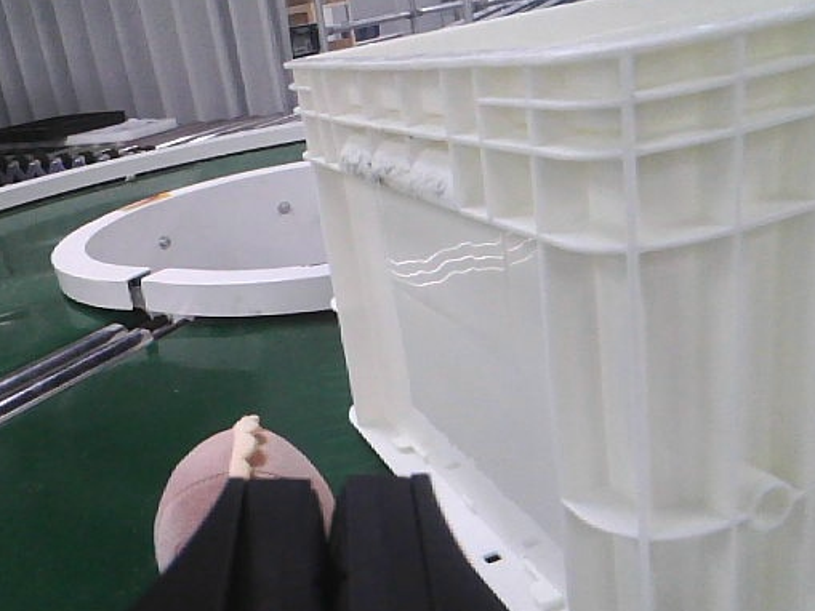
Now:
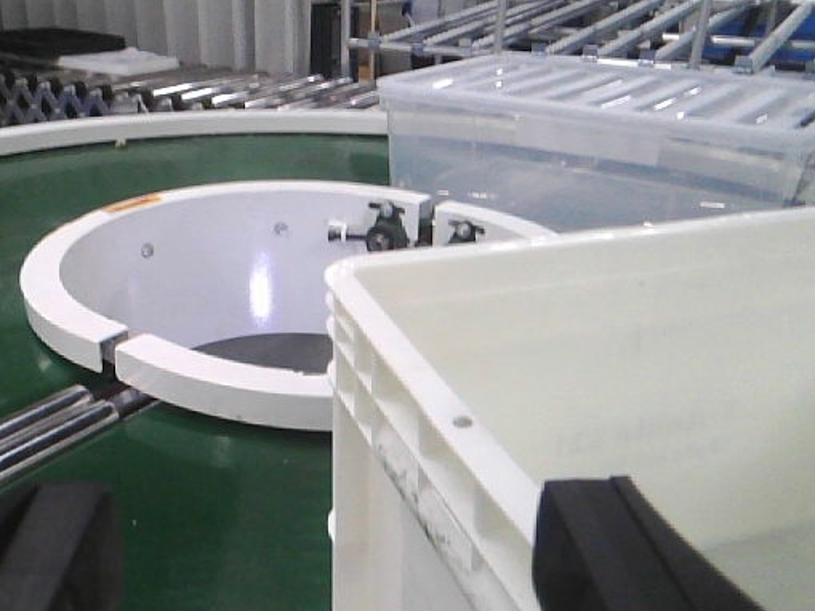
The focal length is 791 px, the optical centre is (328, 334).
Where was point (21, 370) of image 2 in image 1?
[60, 326]
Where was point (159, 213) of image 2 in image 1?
[169, 206]
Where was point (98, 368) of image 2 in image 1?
[129, 307]
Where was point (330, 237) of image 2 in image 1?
hidden
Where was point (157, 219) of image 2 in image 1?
[169, 212]
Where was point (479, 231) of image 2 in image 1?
hidden
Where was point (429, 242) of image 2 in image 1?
hidden
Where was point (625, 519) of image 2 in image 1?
on the gripper
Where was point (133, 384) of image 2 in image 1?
[162, 311]
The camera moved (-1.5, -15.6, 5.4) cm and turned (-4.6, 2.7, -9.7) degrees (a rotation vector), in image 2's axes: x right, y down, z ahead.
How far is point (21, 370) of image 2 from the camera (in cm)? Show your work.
In image 1: (60, 326)
Lens distortion: small
Corrected for the turn = (60, 326) rotated by (4.6, -2.7, 9.7) degrees = (27, 212)
Disparity in y = 212 - 370 = -158 px
Pixels from centre = 212 - 334 = -122 px
Depth = (focal length * move down - pixels from centre * move ahead) / disparity = (791 * (-15.6) - (-122) * 5.4) / (-158) = (-12339.6 - (-658.8)) / (-158) = -11680.8 / (-158) = 73.9 cm
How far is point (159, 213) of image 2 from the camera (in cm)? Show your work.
In image 1: (169, 206)
Lens distortion: small
Corrected for the turn = (169, 206) rotated by (4.6, -2.7, 9.7) degrees = (157, 109)
Disparity in y = 109 - 213 = -104 px
Pixels from centre = 109 - 334 = -225 px
Depth = (focal length * move down - pixels from centre * move ahead) / disparity = (791 * (-15.6) - (-225) * 5.4) / (-104) = (-12339.6 - (-1215)) / (-104) = -11124.6 / (-104) = 107.0 cm
